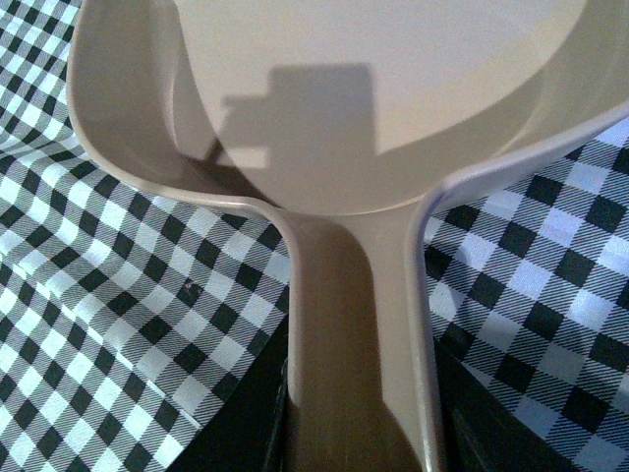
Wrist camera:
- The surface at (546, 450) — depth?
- 6.0 centimeters.
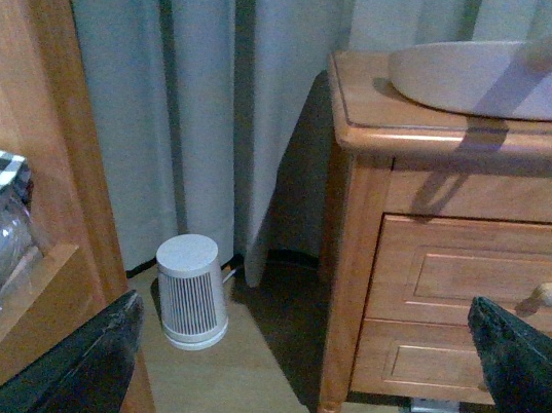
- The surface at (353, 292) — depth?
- 46.2 centimeters.
